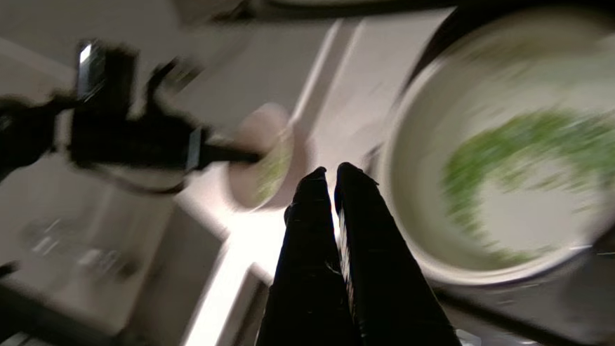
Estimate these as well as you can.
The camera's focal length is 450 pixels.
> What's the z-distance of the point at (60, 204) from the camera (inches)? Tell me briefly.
Relative to the camera, the point at (60, 204) sits at a depth of 43.9 in.
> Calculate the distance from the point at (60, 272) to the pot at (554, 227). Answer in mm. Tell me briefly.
The 3D distance between the point at (60, 272) and the pot at (554, 227) comes to 1154 mm.
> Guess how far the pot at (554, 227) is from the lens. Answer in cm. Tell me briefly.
In camera coordinates, the pot at (554, 227) has a depth of 40.2 cm.
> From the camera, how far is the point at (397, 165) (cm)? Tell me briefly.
The camera is separated from the point at (397, 165) by 46.7 cm.
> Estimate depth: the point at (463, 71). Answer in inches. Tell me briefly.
The point at (463, 71) is at a depth of 17.0 in.
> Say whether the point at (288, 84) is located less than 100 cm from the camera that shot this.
Yes.
